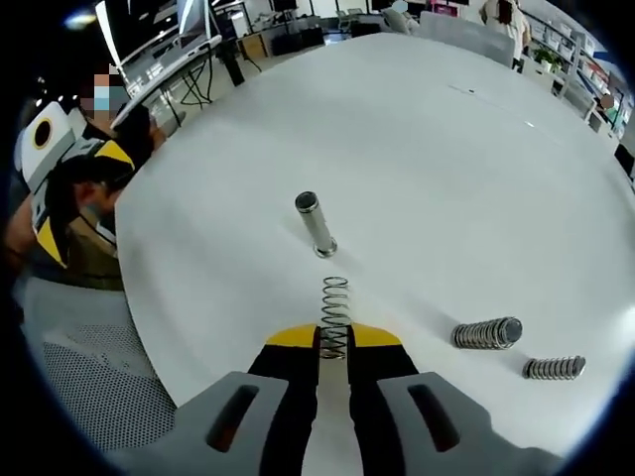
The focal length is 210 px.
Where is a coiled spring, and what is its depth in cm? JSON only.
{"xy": [335, 319], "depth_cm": 12.5}
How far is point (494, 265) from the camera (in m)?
0.119
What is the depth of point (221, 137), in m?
0.266
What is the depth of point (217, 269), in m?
0.157
